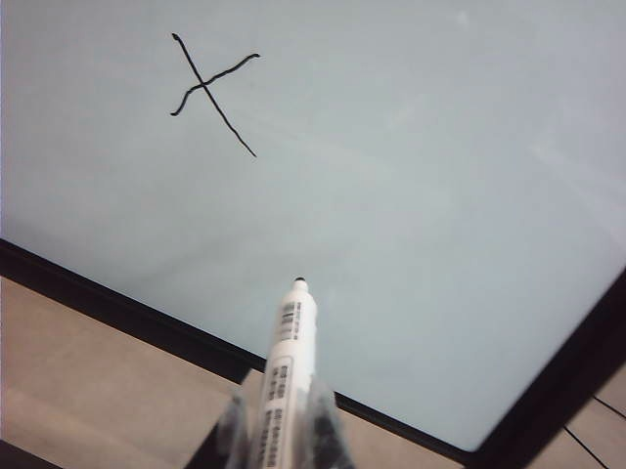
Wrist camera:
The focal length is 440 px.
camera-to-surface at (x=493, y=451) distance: 38 centimeters
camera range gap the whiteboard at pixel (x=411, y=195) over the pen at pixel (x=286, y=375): 20 centimeters
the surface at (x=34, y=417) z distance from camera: 101 centimeters
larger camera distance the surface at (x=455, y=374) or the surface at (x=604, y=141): the surface at (x=455, y=374)
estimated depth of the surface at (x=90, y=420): 105 centimeters
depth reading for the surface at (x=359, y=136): 30 centimeters
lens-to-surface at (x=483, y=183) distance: 30 centimeters
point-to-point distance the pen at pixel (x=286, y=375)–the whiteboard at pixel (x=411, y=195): 22 centimeters
